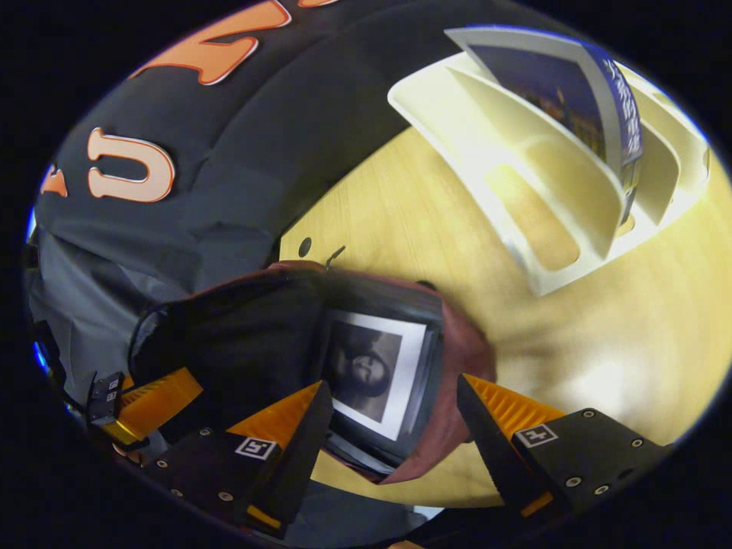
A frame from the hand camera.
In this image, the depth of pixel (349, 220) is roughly 47.6 centimetres.
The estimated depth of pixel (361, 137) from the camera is 42.4 centimetres.
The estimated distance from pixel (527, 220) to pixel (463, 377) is 21.3 centimetres.
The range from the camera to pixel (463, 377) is 12.8 centimetres.
